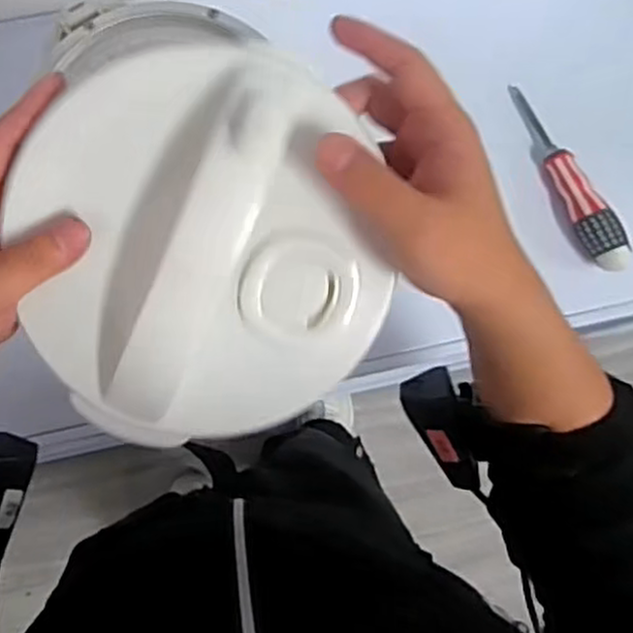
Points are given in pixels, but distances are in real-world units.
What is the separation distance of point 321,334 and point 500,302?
0.089m

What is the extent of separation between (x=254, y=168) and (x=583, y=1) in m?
0.614

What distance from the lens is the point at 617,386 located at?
413mm

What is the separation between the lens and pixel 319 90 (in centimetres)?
36.4

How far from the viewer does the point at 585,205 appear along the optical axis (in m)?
0.694

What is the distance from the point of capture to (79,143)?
0.349m

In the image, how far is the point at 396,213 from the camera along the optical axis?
0.342 m

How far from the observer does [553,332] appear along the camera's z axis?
0.383m

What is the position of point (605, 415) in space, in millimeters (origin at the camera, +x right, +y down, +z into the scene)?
(142, 48, 401)

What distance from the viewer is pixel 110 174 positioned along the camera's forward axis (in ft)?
1.165

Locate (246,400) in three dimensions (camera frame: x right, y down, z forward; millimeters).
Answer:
(-39, 45, 397)

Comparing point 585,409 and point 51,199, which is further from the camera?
point 585,409

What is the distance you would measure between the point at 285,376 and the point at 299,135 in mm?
128

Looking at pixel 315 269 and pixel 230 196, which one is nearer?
pixel 230 196

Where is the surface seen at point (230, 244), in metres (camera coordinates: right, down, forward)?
(-0.041, -0.034, 0.338)

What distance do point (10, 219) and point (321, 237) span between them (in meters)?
0.160

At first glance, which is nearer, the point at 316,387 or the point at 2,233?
the point at 2,233

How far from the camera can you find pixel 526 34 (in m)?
0.815

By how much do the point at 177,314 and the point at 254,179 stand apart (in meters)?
0.076

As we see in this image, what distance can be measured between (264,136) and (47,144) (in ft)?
0.368

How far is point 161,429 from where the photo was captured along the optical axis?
389 millimetres
